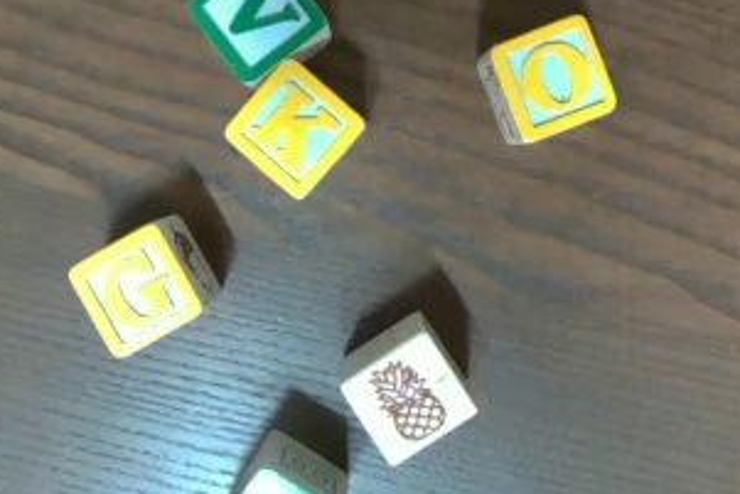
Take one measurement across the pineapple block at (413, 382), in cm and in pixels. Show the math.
Actual size: about 3.3 cm
Endpoints: (357, 420), (452, 358)
Size in the image = sqrt((452 - 357)^2 + (420 - 358)^2) = 113 px
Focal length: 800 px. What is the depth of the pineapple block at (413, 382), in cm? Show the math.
Depth = focal length * actual size / size in the image = 800 * 3.3 / 113 = 23.4 cm
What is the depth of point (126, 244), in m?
0.230
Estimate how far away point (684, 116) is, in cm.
25.9
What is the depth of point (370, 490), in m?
0.261
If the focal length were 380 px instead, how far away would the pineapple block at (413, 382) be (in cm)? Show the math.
Depth = focal length * actual size / size in the image = 380 * 3.3 / 113 = 11.1 cm
